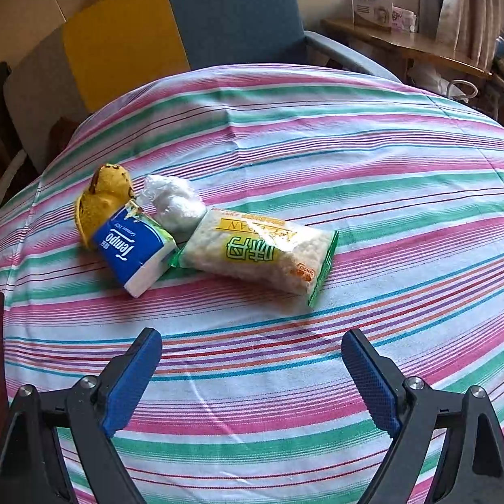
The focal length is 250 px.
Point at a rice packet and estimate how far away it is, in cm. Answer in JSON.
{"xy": [287, 256], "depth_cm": 15.4}
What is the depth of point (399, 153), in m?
0.217
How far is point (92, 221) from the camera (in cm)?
19.7
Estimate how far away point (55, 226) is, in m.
0.250
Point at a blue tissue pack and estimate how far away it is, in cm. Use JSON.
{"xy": [134, 245], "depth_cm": 17.8}
